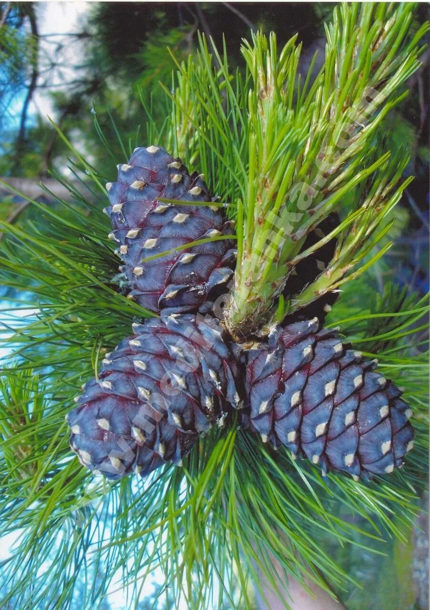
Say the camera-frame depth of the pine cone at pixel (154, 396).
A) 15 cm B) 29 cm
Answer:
B) 29 cm
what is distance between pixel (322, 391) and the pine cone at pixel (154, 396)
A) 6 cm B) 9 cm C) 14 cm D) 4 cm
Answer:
A) 6 cm
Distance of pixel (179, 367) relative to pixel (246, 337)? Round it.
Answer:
4 cm
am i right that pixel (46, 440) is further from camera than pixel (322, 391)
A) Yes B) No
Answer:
A) Yes
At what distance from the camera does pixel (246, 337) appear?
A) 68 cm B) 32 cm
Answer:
B) 32 cm
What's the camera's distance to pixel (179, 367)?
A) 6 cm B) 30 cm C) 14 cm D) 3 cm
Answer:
B) 30 cm
